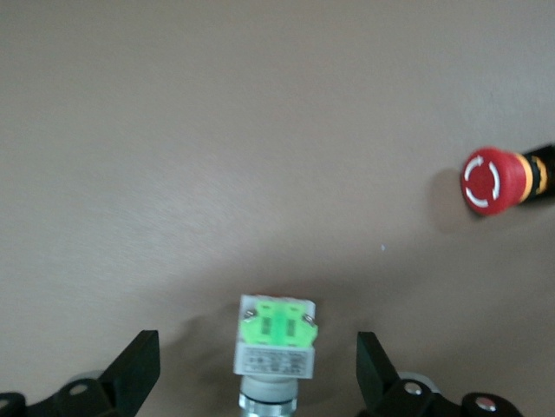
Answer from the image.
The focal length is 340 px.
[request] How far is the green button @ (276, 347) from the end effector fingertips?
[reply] About 0.9 centimeters.
